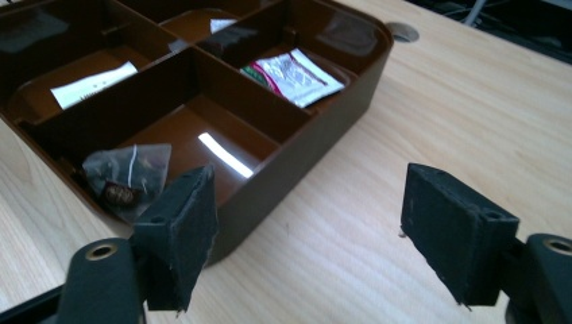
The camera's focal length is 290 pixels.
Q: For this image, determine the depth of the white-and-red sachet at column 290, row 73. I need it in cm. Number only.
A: 27.8
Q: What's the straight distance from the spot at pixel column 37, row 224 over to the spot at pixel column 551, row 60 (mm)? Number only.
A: 530
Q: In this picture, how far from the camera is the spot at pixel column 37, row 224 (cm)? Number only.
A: 18.9
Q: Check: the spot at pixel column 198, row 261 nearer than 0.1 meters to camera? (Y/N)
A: Y
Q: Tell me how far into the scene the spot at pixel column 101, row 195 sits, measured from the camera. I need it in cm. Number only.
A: 17.8
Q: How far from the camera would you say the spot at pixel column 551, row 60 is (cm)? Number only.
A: 34.8
